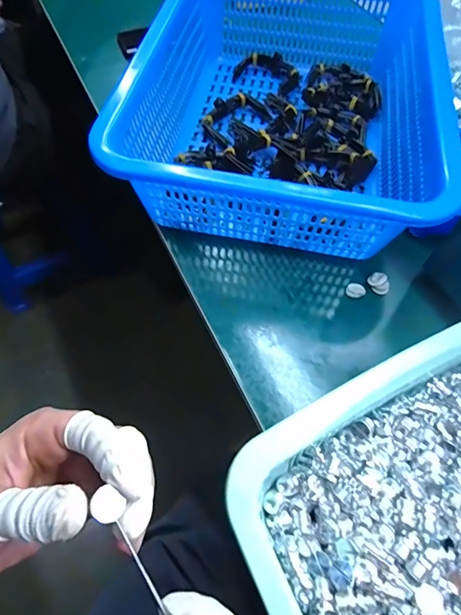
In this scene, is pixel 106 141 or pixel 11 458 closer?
pixel 11 458

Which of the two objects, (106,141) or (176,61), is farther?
(176,61)

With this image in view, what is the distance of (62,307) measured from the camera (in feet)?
3.882

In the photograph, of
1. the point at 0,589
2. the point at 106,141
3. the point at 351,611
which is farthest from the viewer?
the point at 0,589

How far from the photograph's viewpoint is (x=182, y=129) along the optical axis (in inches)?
22.07

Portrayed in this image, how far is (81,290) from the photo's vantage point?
47.30 inches

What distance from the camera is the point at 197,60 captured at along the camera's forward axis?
0.606 metres

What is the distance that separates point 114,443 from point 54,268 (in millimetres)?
1136

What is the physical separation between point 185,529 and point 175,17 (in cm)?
66.2

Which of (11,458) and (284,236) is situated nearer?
(11,458)

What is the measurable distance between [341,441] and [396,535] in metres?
0.064

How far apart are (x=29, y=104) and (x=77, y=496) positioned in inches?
36.67

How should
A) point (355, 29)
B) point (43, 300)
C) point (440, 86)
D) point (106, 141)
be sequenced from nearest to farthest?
point (106, 141) → point (440, 86) → point (355, 29) → point (43, 300)

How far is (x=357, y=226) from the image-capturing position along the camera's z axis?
407 mm

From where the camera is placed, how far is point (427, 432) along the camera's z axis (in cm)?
29.9

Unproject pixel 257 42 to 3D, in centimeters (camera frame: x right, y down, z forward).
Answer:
(4.5, -43.9, 64.0)

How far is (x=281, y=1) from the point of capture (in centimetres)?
59.4

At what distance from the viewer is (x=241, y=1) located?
1.960 feet

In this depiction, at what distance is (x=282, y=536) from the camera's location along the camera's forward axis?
26.5cm

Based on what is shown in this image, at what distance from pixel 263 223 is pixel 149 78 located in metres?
0.221

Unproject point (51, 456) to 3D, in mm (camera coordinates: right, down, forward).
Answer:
(-90, 75, 200)

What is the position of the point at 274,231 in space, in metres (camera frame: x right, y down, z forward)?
(0.049, -0.086, 0.445)

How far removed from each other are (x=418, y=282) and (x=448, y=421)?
8.43 inches
